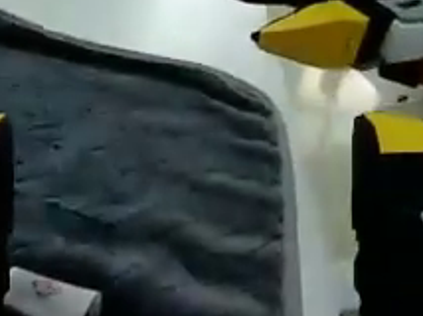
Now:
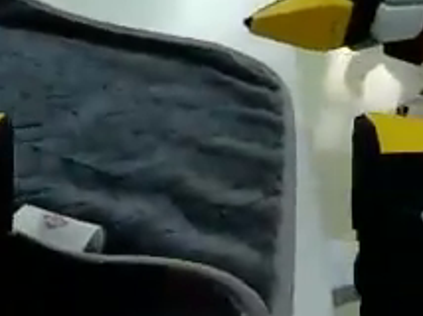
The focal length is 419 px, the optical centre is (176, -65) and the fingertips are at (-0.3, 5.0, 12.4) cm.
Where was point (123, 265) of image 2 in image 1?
out of view
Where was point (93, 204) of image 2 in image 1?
[85, 257]
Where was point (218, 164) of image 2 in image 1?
[214, 205]
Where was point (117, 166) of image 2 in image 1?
[107, 212]
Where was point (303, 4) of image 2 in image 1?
[314, 20]
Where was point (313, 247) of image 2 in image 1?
[318, 279]
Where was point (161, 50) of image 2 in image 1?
[145, 71]
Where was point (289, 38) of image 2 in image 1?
[299, 56]
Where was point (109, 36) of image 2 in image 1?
[90, 55]
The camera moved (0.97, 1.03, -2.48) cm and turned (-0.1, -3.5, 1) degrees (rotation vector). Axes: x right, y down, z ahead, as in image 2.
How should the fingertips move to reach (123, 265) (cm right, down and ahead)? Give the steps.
In image 1: out of view, so can't triangulate
Estimated depth ≈ 9.9 cm
Right of the camera ≈ -1.6 cm
Down from the camera ≈ 10.2 cm
From the fingertips = (right, down, depth) − fingertips = (-1.6, 10.2, 9.9) − (-0.3, 5.0, 12.4) = (-1.3, 5.2, -2.5) cm
Would closing now pinch that exact spot? no
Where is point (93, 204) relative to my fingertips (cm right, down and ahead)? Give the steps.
In image 1: (85, 257)
Lens distortion: too large to triangulate
Estimated depth ≈ 15.4 cm
Right of the camera ≈ -3.6 cm
Down from the camera ≈ 11.9 cm
From the fingertips = (right, down, depth) − fingertips = (-3.6, 11.9, 15.4) − (-0.3, 5.0, 12.4) = (-3.3, 6.9, 3.0) cm
Would closing now pinch that exact spot? no
